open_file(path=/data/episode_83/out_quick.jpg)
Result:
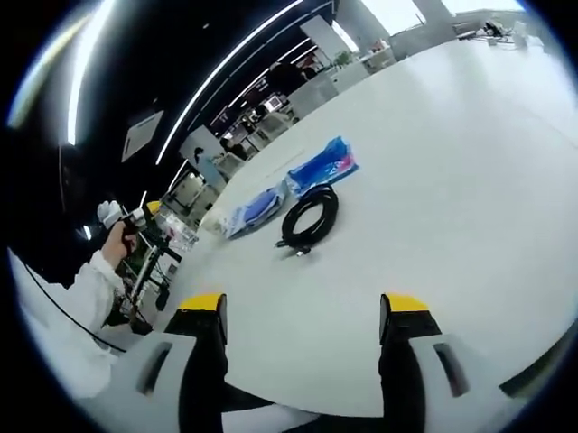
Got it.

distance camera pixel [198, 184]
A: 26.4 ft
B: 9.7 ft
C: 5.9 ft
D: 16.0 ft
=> D
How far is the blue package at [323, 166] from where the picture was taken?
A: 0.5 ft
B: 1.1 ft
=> B
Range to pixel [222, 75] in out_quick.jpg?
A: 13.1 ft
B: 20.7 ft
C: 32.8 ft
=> A
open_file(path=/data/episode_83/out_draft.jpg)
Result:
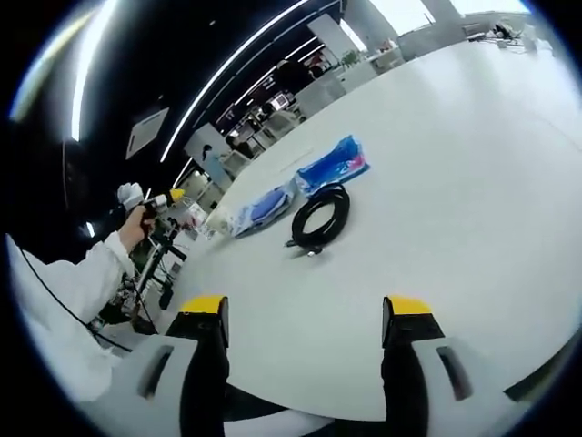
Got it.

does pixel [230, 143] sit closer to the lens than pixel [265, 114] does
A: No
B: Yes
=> A
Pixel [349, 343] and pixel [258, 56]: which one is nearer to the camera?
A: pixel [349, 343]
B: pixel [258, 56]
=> A
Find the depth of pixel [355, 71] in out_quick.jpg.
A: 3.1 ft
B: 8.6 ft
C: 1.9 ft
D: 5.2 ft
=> B
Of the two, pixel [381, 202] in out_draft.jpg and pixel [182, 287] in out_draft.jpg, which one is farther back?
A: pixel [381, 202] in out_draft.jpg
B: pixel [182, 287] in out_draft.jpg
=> B
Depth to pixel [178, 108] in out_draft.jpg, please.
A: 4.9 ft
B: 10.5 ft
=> B
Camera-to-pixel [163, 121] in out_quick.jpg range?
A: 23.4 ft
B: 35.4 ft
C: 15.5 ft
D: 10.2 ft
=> D
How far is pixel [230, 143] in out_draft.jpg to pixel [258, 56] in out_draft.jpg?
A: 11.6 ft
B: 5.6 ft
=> A
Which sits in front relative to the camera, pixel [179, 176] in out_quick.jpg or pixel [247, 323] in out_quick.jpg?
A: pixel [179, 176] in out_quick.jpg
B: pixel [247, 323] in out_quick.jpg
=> B
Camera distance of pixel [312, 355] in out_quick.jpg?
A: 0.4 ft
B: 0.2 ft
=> A
